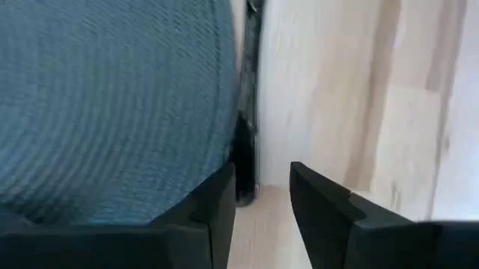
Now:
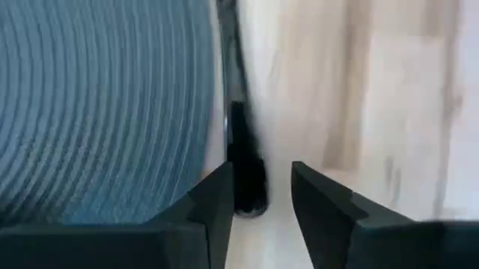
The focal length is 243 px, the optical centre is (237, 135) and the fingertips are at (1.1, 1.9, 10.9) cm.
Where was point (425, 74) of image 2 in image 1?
[425, 119]
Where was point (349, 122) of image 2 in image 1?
[367, 153]
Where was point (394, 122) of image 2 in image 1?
[400, 156]
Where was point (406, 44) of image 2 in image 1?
[414, 94]
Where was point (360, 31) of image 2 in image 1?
[381, 79]
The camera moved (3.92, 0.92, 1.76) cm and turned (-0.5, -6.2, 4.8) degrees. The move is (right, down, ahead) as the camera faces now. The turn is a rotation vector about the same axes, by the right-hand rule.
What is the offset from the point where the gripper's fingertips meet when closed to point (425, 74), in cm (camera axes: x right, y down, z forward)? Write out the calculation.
Match in image 1: (425, 119)
Lens distortion: small
With the camera's turn undone = (425, 119) rotated by (0.5, 6.2, -4.8) degrees = (469, 97)
Disparity in x = 469 - 425 = 44 px
Pixels from centre = 469 - 237 = 232 px
Depth = (focal length · move right - pixels from centre · move ahead) / disparity = (243 · 3.92 - 232 · 1.76) / 44 = (952.56 - 408.32) / 44 = 544.24 / 44 = 12.4 cm
Right of the camera = (x - centre x) · depth / focal length = (425 - 237) · 12.4 / 243 = 9.6 cm
Down from the camera = (y - centre y) · depth / focal length = (74 - 135) · 12.4 / 243 = -3.1 cm
Offset = (right, down, depth) - fingertips = (9.6, -3.1, 12.4) - (1.1, 1.9, 10.9) = (8.5, -5.0, 1.5) cm
Between the fingers? no
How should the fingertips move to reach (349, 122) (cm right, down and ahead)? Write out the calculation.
Match in image 1: (367, 153)
Lens distortion: small
With the camera's turn undone = (367, 153) rotated by (0.5, 6.2, -4.8) degrees = (404, 139)
Disparity in x = 404 - 349 = 55 px
Pixels from centre = 404 - 237 = 167 px
Depth = (focal length · move right - pixels from centre · move ahead) / disparity = (243 · 3.92 - 167 · 1.76) / 55 = (952.56 - 293.92) / 55 = 658.64 / 55 = 12.0 cm
Right of the camera = (x - centre x) · depth / focal length = (349 - 237) · 12.0 / 243 = 5.5 cm
Down from the camera = (y - centre y) · depth / focal length = (122 - 135) · 12.0 / 243 = -0.6 cm
Offset = (right, down, depth) - fingertips = (5.5, -0.6, 12.0) - (1.1, 1.9, 10.9) = (4.4, -2.5, 1.1) cm
Between the fingers? no
